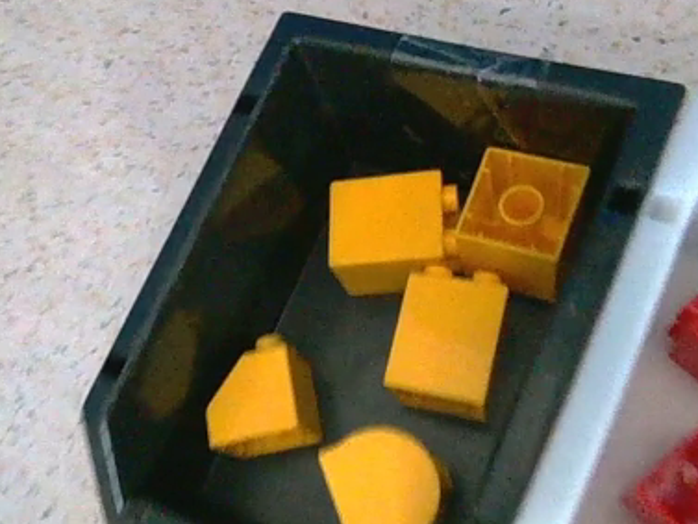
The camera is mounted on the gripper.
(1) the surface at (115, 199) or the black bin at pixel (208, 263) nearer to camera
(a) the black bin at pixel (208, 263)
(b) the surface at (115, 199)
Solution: a
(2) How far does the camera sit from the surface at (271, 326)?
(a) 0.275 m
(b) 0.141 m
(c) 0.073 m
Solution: a
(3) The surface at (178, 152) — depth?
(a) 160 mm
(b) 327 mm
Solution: b
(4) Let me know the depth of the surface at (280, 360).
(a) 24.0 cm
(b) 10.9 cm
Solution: a
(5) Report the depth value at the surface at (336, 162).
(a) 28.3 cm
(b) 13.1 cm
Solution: a
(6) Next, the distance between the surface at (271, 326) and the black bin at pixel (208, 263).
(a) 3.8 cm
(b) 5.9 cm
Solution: b
